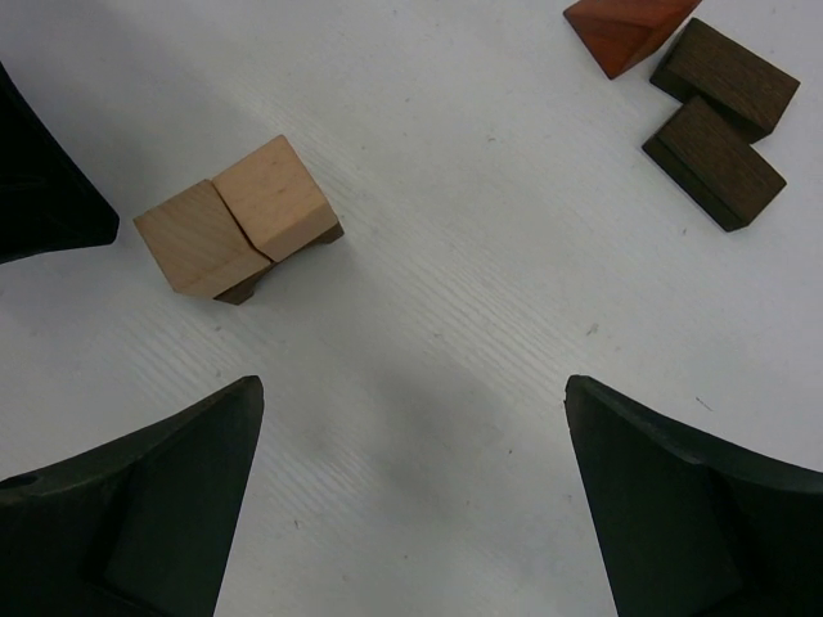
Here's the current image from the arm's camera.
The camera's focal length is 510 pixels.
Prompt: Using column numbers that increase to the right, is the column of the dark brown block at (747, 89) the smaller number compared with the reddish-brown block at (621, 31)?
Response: no

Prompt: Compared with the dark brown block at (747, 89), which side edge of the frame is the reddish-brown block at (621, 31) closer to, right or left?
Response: left

